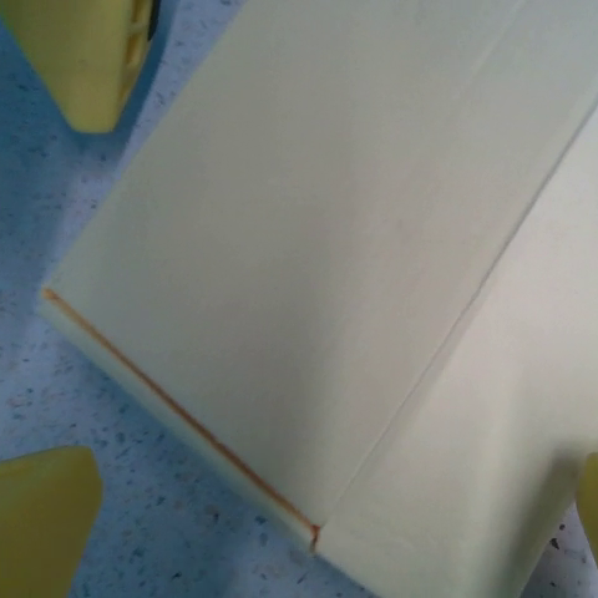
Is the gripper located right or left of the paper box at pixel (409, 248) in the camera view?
Left.
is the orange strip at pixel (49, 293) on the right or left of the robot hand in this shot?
Left.
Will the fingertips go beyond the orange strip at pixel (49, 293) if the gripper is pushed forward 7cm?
Yes.
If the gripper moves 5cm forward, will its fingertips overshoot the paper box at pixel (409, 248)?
Yes.
